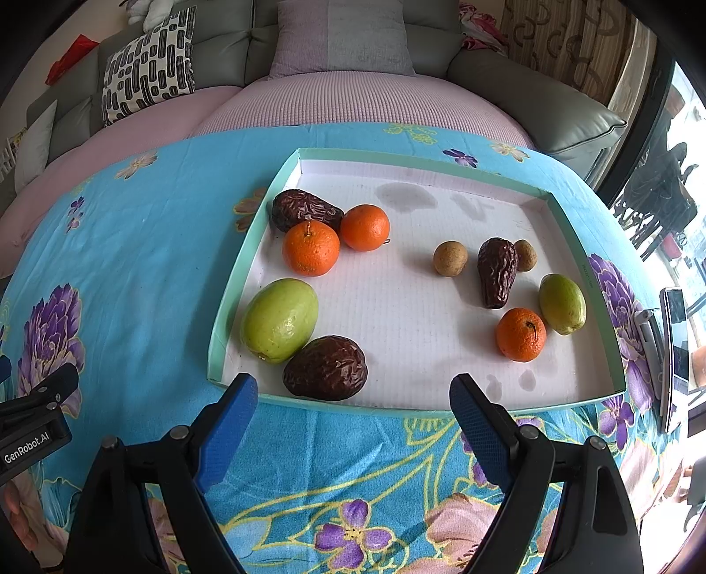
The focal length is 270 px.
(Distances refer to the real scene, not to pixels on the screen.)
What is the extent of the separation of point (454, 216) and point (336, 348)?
177 millimetres

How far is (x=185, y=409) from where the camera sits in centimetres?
13.7

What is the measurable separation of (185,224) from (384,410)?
240 millimetres

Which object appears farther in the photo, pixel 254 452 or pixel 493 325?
pixel 493 325

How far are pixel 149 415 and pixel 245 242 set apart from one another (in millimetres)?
138

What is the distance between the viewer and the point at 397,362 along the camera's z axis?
16.0 centimetres

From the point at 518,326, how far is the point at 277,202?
189 millimetres

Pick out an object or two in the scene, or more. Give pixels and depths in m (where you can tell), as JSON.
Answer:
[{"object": "window", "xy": [680, 186]}, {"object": "large green fruit", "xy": [279, 319], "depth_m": 0.135}, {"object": "patterned cushion", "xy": [147, 66]}, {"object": "smaller green fruit", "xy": [561, 304], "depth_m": 0.155}, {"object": "pink-covered sofa", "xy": [353, 102], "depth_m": 0.395}]

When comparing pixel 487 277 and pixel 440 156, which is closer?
pixel 487 277

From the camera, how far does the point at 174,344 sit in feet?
0.522

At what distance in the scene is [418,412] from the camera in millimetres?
132

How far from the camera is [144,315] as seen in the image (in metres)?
0.168

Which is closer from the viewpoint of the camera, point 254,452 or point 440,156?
point 254,452

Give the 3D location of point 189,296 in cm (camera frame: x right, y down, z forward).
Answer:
(-12.3, -0.5, 17.9)

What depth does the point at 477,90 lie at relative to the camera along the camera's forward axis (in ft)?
1.784

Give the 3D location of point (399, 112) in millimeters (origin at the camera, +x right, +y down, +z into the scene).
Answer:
(84, -337, 387)

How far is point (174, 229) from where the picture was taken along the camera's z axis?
0.218 m

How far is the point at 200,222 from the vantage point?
0.727 ft
